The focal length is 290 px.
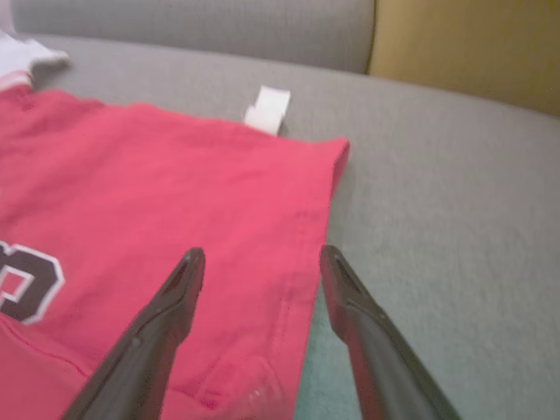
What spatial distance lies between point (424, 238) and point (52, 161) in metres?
0.255

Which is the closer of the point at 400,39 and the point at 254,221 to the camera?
the point at 254,221

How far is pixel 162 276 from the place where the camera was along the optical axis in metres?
0.156

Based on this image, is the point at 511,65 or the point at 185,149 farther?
the point at 511,65

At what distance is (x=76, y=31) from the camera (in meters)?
0.407

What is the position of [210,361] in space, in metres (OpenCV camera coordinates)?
(-0.034, 0.076, 0.136)

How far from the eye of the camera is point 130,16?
0.394 metres

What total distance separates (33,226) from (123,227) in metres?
0.055

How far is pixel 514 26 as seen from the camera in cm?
29.2

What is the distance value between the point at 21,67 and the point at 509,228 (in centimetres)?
43.1

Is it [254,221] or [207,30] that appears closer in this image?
[254,221]

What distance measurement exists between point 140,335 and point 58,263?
0.411 ft

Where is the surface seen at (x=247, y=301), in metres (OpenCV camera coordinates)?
(-0.018, 0.050, 0.153)

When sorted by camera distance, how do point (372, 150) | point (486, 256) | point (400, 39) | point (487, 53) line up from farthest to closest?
1. point (400, 39)
2. point (487, 53)
3. point (372, 150)
4. point (486, 256)

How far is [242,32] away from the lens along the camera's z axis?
0.395 m

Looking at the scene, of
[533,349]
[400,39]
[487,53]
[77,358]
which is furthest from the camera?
[400,39]

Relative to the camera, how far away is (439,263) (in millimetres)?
187

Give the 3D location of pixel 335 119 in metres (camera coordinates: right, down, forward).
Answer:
(0.045, -0.075, 0.251)

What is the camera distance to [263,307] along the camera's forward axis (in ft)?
0.497

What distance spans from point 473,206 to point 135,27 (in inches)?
18.11

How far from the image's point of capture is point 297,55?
1.340 ft

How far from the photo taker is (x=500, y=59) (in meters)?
0.319

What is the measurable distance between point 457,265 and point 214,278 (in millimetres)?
152
